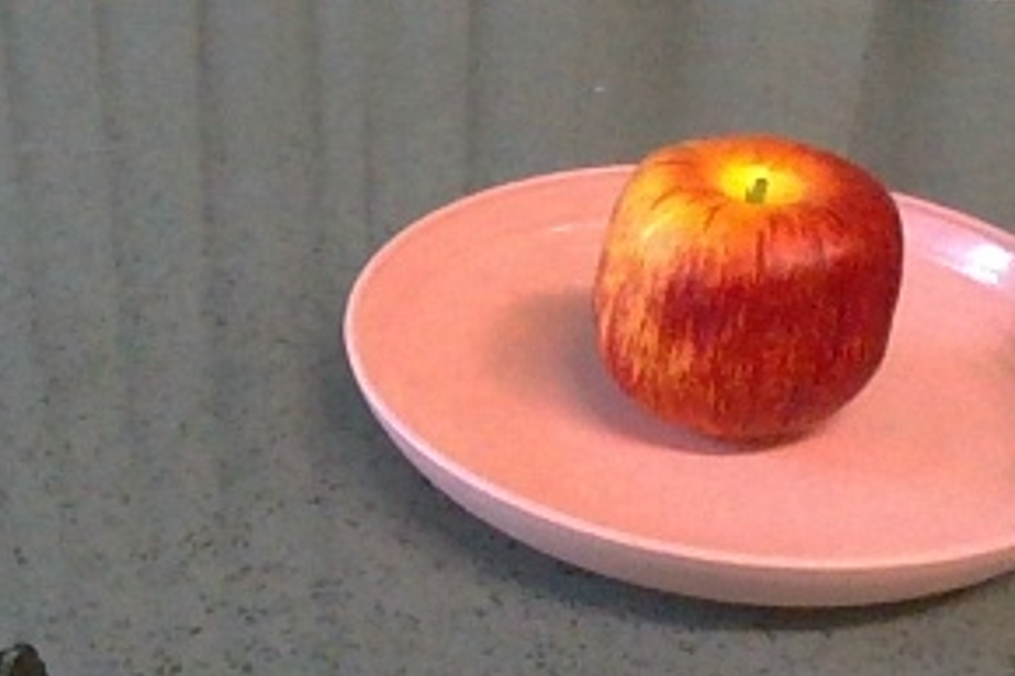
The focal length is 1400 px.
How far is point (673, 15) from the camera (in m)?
0.679
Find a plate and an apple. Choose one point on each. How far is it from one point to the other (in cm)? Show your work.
Plate: pixel (1009, 418), depth ≈ 34.2 cm
Apple: pixel (754, 246), depth ≈ 29.9 cm
Gap across the image ≈ 8.1 cm
Depth gap = 34.2 − 29.9 = 4.3 cm
Distance = √(gap across the image² + depth gap²) = √(8.1² + 4.3²) = 9.2 cm
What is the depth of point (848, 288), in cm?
30.3
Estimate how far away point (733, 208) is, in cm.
30.4
